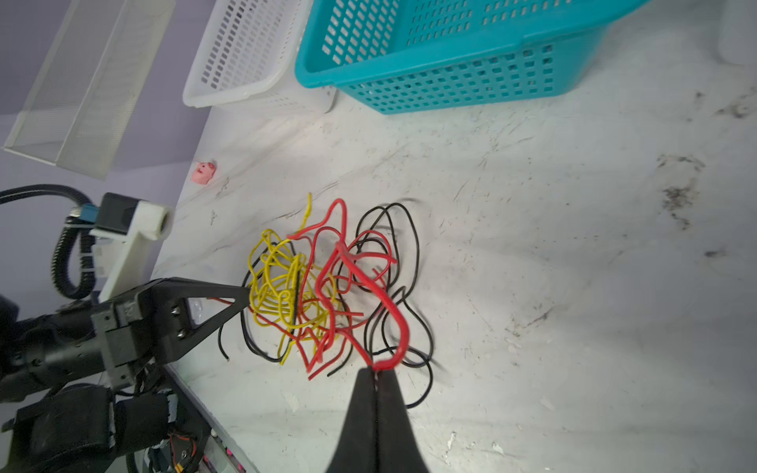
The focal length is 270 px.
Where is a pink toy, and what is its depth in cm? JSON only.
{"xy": [203, 173], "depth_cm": 51.0}
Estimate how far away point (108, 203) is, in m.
0.226
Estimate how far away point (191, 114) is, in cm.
62.2
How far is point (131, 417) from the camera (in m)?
0.338
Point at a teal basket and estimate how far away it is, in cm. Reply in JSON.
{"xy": [408, 54], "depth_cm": 18.4}
